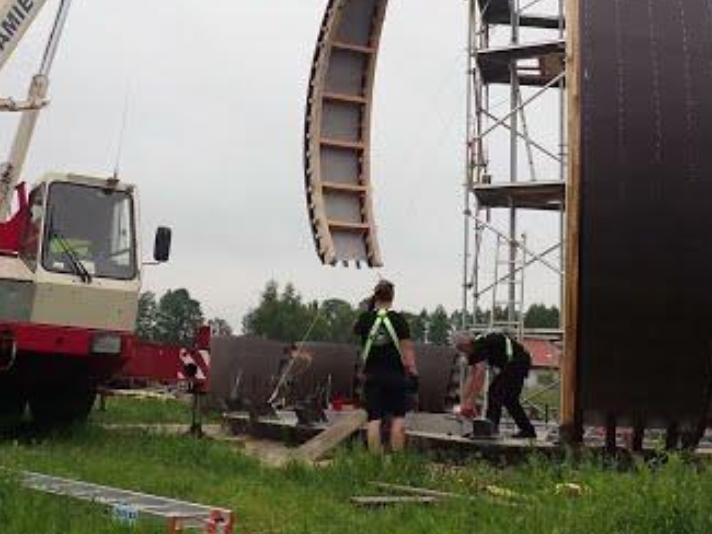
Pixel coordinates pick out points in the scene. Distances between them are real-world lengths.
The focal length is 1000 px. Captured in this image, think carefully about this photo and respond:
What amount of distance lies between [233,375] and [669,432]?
10930 mm

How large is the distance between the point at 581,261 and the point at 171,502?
14.1 feet

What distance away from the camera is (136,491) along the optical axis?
25.5ft

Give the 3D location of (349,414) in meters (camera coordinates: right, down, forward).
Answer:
(-0.07, 1.64, 11.50)

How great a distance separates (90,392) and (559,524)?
7885 mm

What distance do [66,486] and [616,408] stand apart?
502cm

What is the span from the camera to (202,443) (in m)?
11.1

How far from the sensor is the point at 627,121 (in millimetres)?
9143

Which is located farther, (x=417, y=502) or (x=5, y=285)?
(x=5, y=285)

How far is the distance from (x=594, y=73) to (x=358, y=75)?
9.53 m

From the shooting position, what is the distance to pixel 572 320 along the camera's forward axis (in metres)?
9.19

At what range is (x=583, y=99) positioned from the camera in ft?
30.1

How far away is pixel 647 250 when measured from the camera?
9117 millimetres

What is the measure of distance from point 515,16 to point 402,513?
43.1 ft

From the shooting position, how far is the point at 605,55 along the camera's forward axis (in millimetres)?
9248

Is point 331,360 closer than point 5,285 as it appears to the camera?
No

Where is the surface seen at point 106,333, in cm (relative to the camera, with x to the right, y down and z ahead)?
(-274, 72, 1112)

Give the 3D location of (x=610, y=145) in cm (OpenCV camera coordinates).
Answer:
(232, -112, 911)

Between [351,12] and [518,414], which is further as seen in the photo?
[351,12]

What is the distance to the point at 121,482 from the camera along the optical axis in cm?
811

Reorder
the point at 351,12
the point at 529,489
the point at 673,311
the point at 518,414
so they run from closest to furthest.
the point at 529,489
the point at 673,311
the point at 518,414
the point at 351,12

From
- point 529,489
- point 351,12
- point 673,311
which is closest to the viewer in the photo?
point 529,489

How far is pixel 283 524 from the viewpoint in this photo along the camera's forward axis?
6901mm
